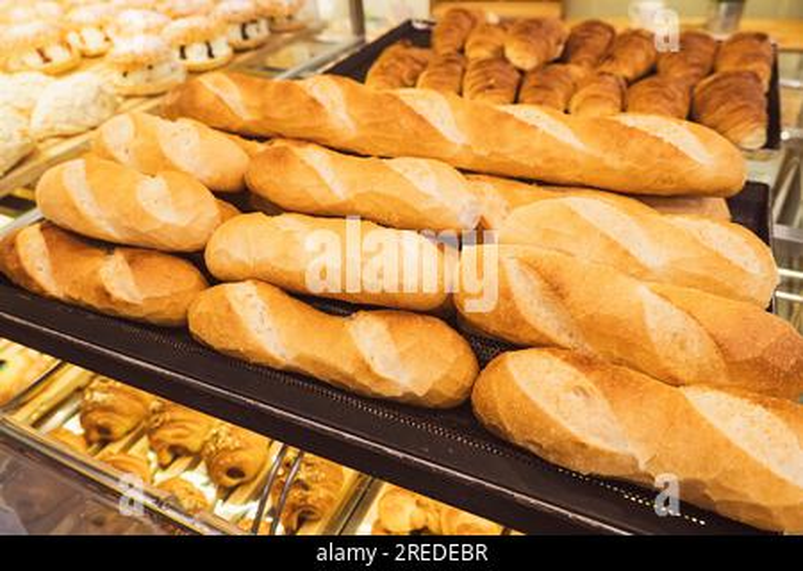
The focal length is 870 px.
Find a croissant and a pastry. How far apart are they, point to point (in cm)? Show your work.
Croissant: pixel (734, 107), depth ≈ 80.7 cm
Pastry: pixel (143, 65), depth ≈ 93.7 cm
Offset across the image ≈ 59.4 cm
Depth offset = 93.7 − 80.7 = 13.0 cm
Straight-line distance = √(offset across the image² + depth offset²) = √(59.4² + 13.0²) = 60.8 cm
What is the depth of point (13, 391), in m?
0.784
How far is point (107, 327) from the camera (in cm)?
66.5
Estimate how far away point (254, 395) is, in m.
0.611
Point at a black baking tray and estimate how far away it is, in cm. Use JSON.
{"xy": [422, 38], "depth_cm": 107.7}
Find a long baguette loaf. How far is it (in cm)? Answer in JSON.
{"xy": [470, 132], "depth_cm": 71.8}
